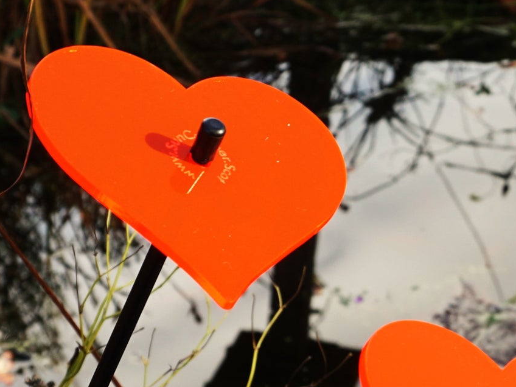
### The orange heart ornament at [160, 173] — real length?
Roughly 10.0 cm

